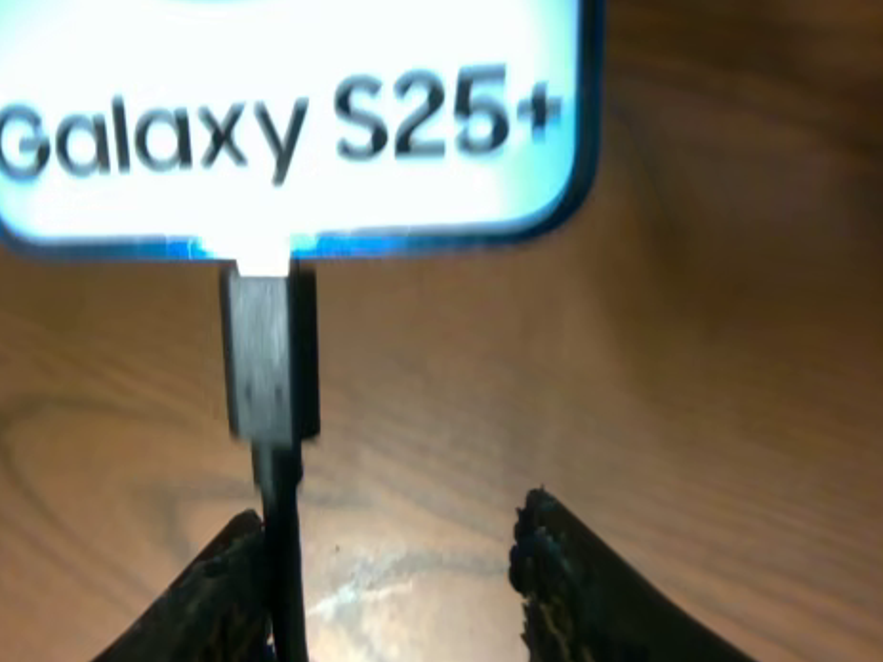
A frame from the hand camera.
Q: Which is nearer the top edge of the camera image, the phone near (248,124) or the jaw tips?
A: the phone near (248,124)
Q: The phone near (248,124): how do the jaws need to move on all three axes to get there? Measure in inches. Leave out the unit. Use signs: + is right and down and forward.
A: (-0.5, -2.5, -0.1)
